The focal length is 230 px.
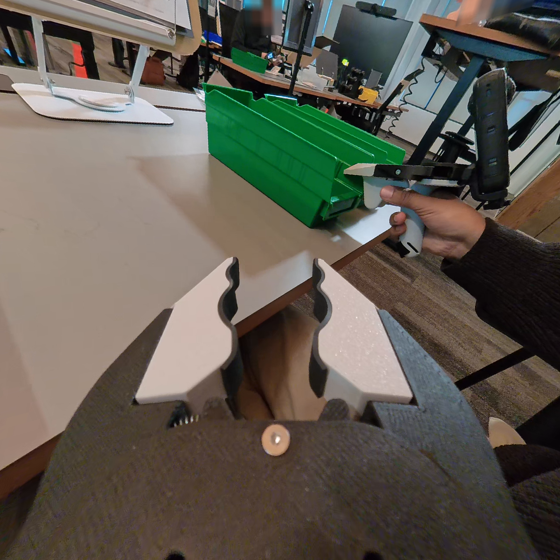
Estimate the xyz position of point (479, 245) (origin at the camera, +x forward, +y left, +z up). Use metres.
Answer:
(0.277, -0.235, 0.041)

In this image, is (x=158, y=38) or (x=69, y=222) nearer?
(x=69, y=222)

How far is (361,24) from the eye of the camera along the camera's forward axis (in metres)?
4.90

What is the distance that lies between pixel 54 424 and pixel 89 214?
20.5 cm

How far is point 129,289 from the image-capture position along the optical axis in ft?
0.65

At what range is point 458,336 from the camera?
4.569ft

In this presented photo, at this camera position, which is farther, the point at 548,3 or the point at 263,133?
the point at 548,3

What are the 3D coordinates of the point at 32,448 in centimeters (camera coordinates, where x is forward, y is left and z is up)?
(11.9, 12.5, -8.5)

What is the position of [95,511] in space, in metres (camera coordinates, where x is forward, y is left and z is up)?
(0.041, 0.032, -0.040)

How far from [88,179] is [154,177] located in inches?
2.98

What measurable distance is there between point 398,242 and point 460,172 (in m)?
0.11

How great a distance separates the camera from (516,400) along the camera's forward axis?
118.0 centimetres

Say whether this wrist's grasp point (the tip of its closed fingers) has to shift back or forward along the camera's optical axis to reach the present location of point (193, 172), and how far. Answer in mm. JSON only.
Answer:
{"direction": "forward", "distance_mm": 223}

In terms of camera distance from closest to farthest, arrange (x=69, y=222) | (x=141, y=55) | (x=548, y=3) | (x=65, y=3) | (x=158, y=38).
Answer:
(x=69, y=222) → (x=65, y=3) → (x=158, y=38) → (x=141, y=55) → (x=548, y=3)

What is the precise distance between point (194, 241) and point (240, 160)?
0.669 feet

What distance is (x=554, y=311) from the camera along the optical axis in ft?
0.79

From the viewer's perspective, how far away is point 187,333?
8.1 centimetres

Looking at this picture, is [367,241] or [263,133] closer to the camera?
[263,133]

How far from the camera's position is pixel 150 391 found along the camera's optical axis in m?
0.06

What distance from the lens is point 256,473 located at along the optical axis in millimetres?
45

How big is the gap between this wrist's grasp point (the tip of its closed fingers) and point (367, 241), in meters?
0.26

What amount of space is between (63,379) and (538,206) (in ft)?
10.37

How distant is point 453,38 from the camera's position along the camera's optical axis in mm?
1264

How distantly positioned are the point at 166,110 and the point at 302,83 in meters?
2.81

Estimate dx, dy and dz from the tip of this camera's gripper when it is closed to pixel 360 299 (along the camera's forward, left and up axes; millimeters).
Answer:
(-55, -33, -23)

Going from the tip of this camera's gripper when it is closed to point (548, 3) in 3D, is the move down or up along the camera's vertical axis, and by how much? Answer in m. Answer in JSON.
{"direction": "up", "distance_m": 1.186}

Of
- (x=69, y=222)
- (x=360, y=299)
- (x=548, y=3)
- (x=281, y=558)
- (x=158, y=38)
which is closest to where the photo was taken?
(x=281, y=558)
